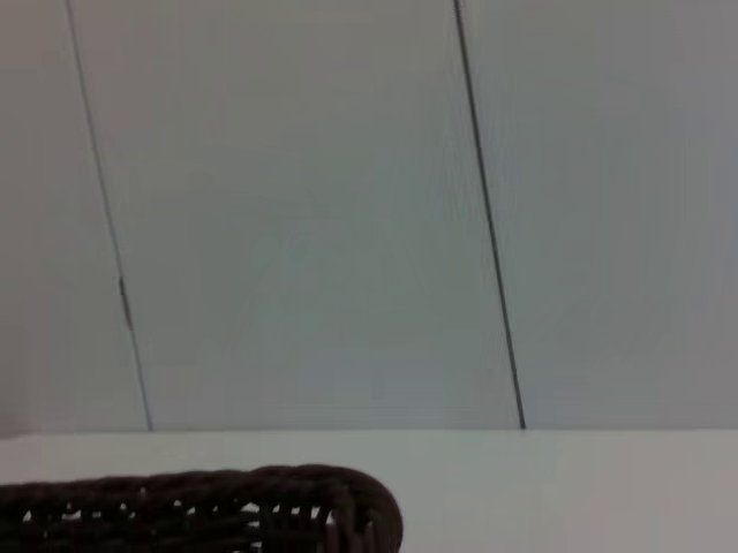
the spot at column 550, row 214 depth (cm): 52.8
the spot at column 396, row 301 depth (cm): 58.8
the panelled wall near column 301, row 207 depth (cm): 59.2
the spot at column 255, row 122 depth (cm): 58.4
the spot at column 319, row 272 depth (cm): 60.3
the spot at column 189, row 434 depth (cm): 69.1
